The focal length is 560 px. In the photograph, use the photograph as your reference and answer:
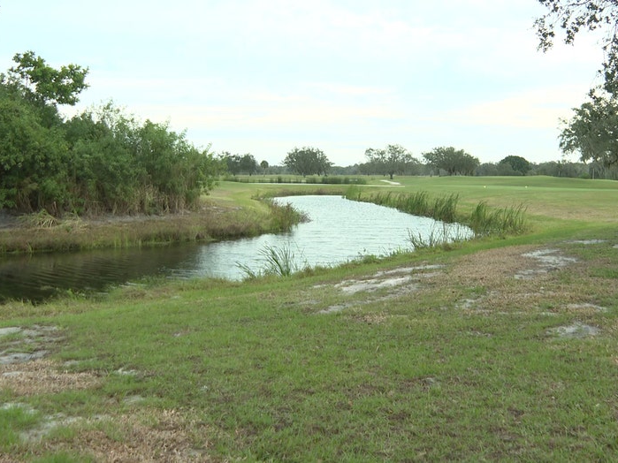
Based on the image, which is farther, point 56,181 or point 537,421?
point 56,181

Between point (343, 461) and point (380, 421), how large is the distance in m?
0.68

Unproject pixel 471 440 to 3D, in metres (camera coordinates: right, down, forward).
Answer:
(1.28, 1.64, 4.28)

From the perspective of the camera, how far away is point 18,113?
88.2 ft

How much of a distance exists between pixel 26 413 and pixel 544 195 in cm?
4092

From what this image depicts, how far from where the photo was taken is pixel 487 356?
6.17 metres

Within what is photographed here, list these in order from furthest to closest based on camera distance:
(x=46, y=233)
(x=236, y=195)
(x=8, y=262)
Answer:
(x=236, y=195) → (x=46, y=233) → (x=8, y=262)

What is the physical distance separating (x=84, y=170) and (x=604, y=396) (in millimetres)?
27624

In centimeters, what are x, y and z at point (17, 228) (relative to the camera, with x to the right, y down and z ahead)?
(-1309, -14, 2610)

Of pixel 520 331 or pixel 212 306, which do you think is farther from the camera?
pixel 212 306

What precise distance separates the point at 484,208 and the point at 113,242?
18298mm

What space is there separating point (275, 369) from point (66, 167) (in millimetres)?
25169

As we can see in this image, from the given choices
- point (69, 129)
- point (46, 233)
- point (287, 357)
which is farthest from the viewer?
point (69, 129)

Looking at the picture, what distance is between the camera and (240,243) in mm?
27640

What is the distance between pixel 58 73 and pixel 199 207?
1078 centimetres

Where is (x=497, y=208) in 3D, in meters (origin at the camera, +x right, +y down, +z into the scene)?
(12.43, -1.55, 35.86)

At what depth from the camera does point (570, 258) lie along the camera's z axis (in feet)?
41.4

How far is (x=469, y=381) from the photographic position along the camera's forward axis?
5481mm

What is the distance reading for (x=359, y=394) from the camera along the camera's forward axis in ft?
17.3

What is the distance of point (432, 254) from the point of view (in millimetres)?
17103

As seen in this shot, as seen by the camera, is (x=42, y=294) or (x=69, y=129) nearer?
(x=42, y=294)

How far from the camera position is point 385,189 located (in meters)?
66.0

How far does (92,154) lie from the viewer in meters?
29.0
